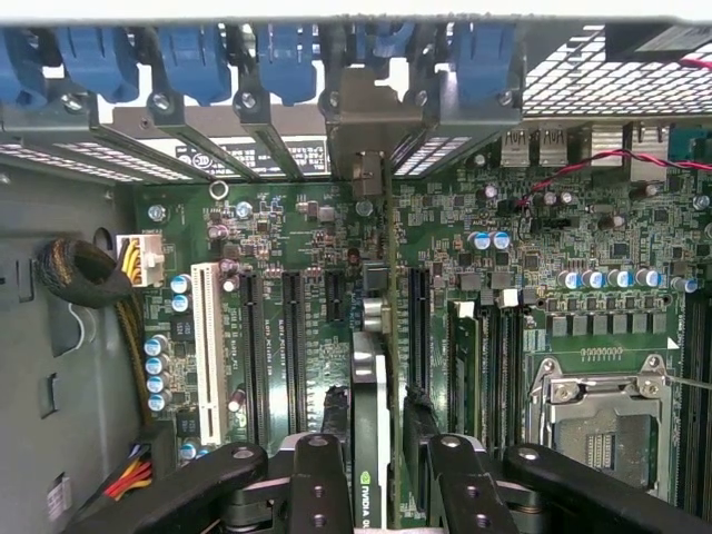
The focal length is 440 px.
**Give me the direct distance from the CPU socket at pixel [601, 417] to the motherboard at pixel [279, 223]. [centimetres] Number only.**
19.2

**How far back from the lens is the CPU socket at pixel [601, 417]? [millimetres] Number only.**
225

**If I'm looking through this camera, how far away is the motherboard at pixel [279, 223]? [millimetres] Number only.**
213

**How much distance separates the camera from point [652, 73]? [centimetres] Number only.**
13.1

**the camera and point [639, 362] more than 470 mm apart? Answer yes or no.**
No

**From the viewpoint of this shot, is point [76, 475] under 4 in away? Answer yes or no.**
No

